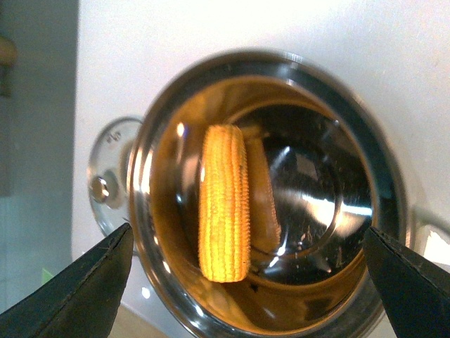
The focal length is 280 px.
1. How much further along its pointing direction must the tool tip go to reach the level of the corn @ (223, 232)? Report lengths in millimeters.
128 millimeters
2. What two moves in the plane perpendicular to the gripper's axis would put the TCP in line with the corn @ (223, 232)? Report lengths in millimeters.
left: 10 millimeters, down: 114 millimeters
